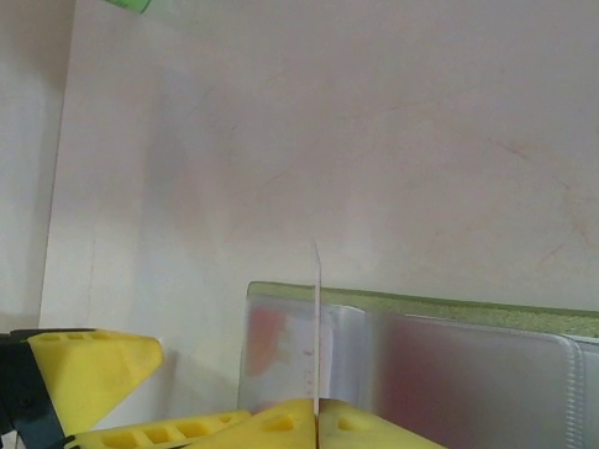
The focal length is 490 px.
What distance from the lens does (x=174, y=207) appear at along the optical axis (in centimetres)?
28.7

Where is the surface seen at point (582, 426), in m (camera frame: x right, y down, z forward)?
(0.060, 0.043, 0.098)

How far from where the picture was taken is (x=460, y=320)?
125 millimetres

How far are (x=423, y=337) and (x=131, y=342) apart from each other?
0.559 ft

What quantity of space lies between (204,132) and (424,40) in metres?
0.147

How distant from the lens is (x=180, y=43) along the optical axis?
0.311m

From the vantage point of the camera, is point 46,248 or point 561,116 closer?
point 561,116

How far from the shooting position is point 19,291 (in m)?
0.605

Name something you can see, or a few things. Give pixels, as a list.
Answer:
- clear card (318,326)

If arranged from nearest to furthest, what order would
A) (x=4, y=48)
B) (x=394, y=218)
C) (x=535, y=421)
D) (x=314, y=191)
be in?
(x=535, y=421) → (x=394, y=218) → (x=314, y=191) → (x=4, y=48)

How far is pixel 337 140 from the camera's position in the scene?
6.98 inches

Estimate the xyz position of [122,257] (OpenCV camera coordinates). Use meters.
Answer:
(-0.127, 0.024, 0.352)

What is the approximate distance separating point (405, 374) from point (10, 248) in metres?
0.606

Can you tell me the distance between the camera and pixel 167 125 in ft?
1.023

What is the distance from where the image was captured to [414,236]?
0.471 ft

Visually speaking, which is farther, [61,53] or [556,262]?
[61,53]

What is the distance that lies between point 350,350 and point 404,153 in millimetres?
63

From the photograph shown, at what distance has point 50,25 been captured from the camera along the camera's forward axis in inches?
24.70
